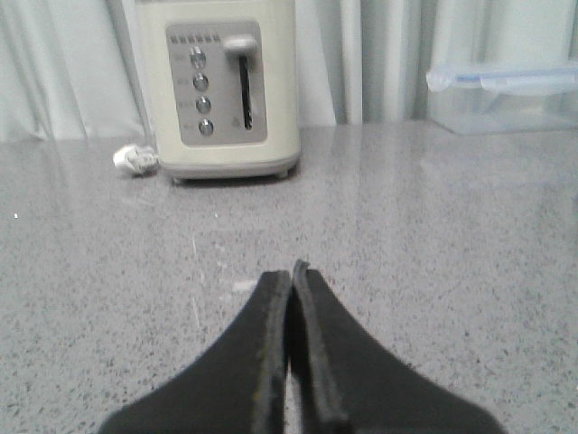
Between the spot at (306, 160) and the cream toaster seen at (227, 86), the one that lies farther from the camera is the spot at (306, 160).
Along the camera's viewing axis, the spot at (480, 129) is fifty-nine centimetres out.
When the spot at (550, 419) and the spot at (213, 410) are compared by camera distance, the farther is the spot at (550, 419).
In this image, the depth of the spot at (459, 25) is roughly sixty-six centimetres.
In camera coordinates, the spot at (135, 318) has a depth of twenty-six centimetres.
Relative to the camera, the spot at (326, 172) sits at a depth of forty-nine centimetres.
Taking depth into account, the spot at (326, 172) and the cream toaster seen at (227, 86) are fifteen centimetres apart.
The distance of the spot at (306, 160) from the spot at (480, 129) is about twenty-four centimetres.
